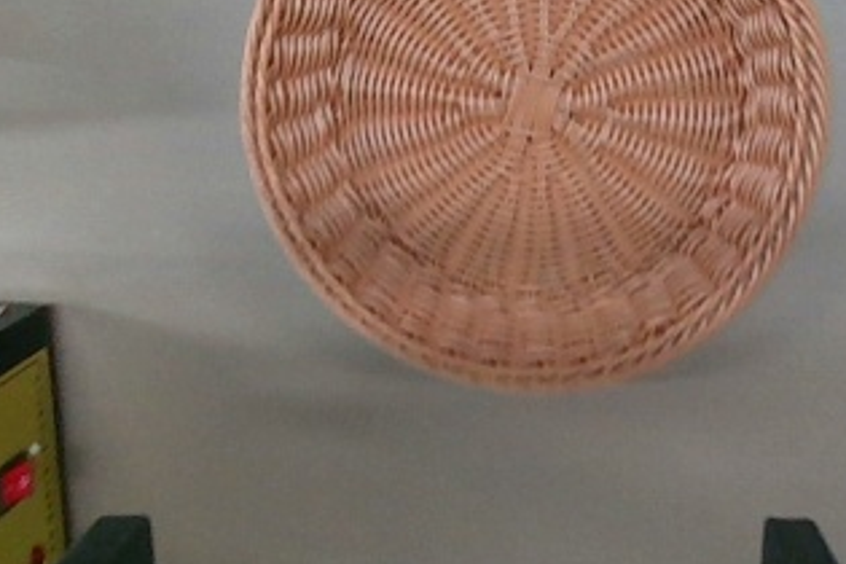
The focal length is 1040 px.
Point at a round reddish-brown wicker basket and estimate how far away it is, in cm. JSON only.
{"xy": [541, 92], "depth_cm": 55.7}
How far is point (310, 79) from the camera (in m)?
0.548
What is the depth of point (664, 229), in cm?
56.9
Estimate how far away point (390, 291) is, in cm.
56.2
